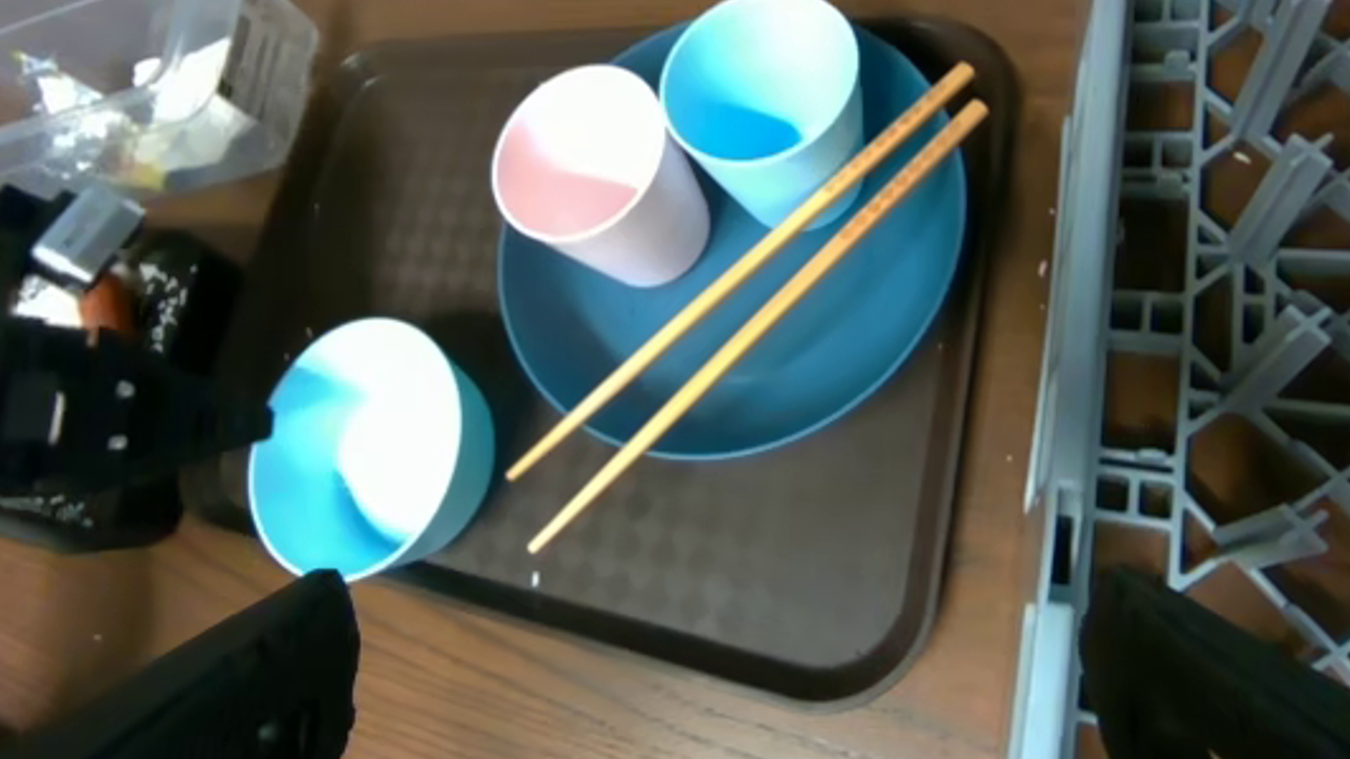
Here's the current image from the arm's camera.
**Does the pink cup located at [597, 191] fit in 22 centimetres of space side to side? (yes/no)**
yes

